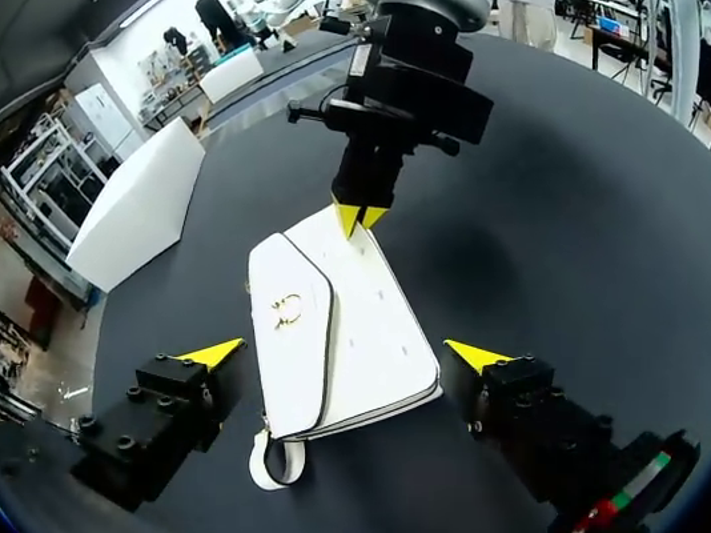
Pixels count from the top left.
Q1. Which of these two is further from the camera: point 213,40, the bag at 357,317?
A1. Point 213,40

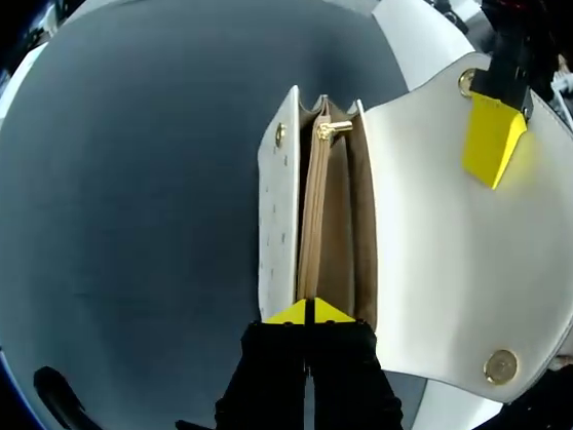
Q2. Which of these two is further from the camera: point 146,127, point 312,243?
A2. Point 146,127

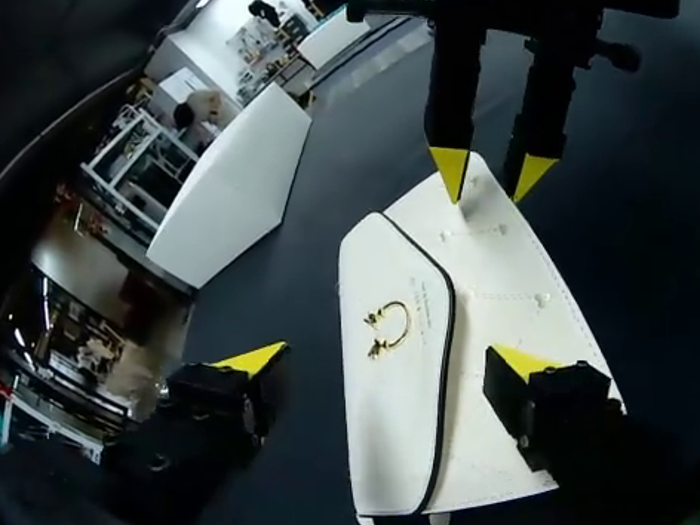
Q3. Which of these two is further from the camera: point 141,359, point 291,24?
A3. Point 291,24

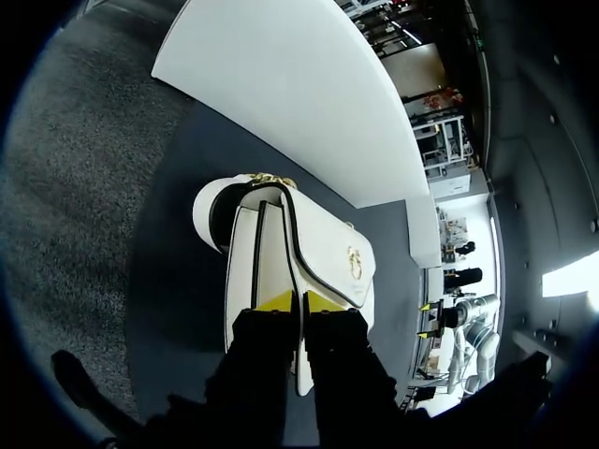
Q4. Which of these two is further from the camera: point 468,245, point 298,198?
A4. Point 468,245

